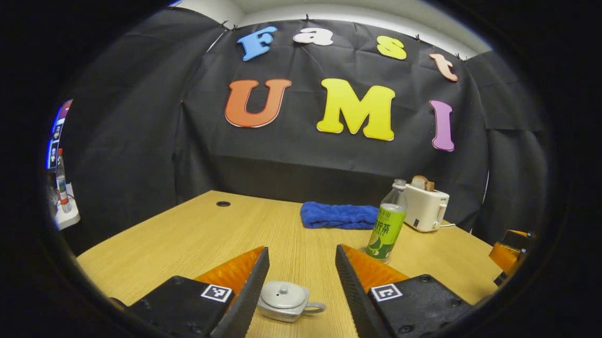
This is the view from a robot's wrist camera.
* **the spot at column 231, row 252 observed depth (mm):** 274
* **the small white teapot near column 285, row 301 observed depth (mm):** 96
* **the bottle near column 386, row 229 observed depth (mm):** 262
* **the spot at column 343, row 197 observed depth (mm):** 652
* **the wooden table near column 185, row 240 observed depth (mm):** 272
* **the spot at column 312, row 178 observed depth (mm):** 652
